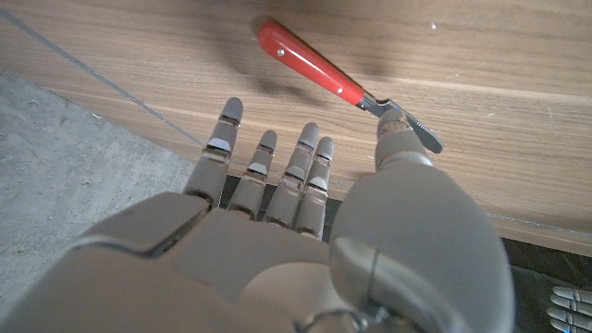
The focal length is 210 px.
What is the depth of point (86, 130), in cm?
43.9
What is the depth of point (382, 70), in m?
0.144
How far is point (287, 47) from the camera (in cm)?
13.2
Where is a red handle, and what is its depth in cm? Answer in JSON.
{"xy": [280, 44], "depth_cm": 13.1}
